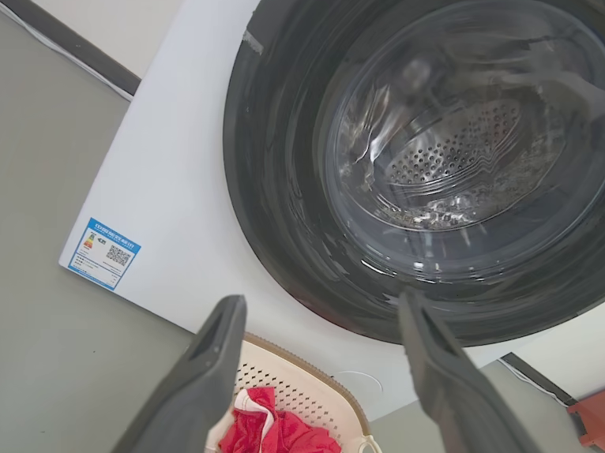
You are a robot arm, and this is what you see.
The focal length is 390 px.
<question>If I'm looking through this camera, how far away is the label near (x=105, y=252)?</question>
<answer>55.2cm</answer>
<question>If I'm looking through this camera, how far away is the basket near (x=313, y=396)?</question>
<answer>60.9cm</answer>
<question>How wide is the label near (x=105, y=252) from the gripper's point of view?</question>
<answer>7.1cm</answer>
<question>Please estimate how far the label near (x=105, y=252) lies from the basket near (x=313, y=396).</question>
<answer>37.2cm</answer>
